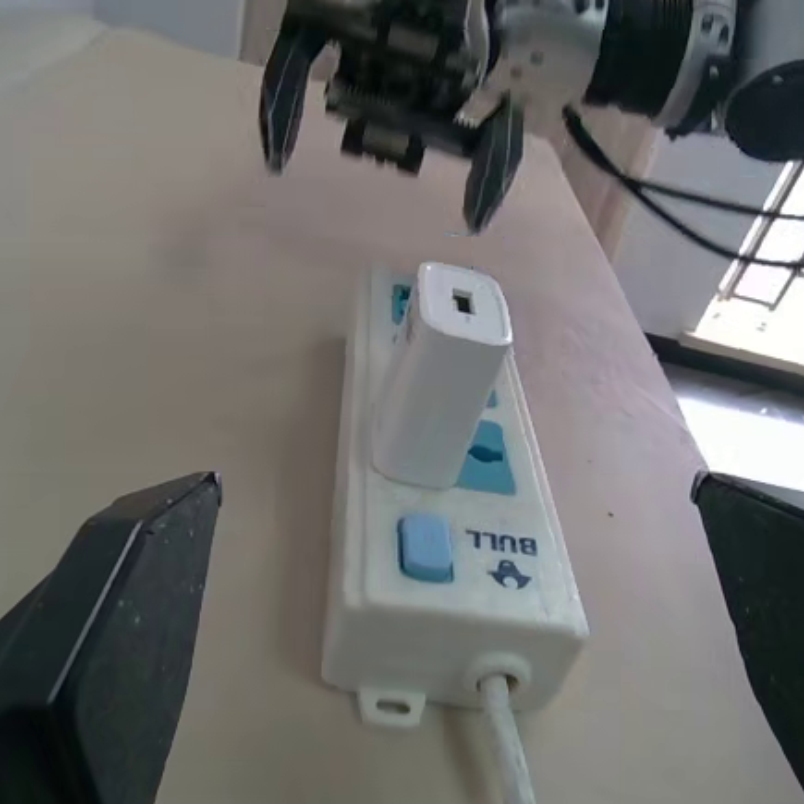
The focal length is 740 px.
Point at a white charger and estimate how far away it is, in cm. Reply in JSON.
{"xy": [451, 350], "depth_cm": 16.3}
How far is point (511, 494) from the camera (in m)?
0.195
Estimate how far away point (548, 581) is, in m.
0.172
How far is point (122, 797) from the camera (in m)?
0.068
